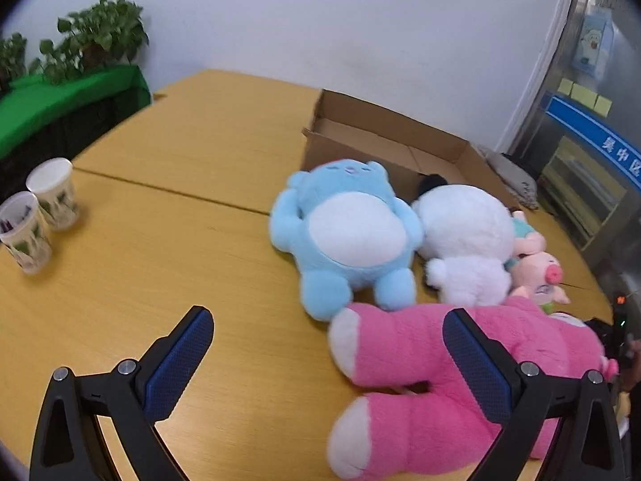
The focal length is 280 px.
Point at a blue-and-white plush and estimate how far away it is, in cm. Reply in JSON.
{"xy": [351, 237], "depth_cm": 26.1}
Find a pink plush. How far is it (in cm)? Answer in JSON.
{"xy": [437, 431], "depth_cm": 14.8}
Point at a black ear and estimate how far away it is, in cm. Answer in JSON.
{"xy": [433, 181], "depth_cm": 40.2}
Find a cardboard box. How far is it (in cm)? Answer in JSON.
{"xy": [353, 128], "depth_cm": 68.0}
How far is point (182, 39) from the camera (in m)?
0.784
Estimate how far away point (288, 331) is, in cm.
26.1
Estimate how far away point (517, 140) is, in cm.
100.2
